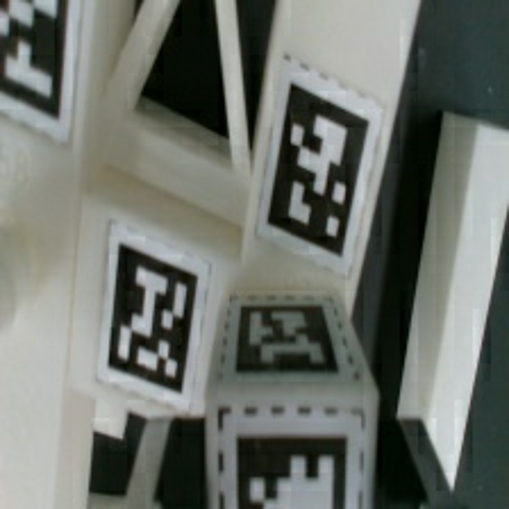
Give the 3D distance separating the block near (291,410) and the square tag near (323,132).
41 mm
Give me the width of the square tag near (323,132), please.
24 mm
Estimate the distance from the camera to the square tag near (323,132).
86 mm
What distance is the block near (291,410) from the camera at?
62 mm
